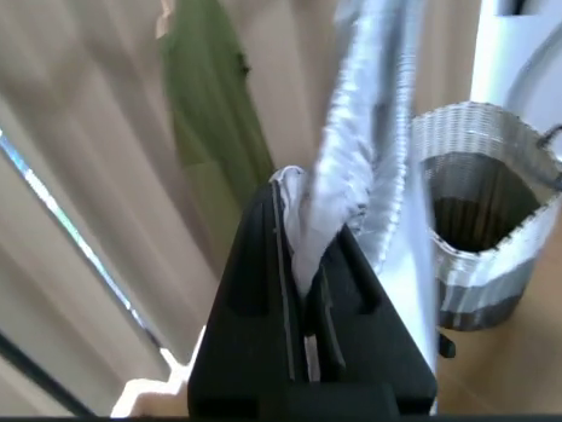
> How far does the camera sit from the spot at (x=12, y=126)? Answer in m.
0.563 metres
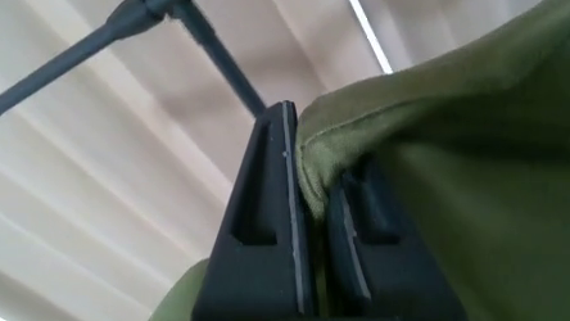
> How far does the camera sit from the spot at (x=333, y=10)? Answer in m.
0.560 metres
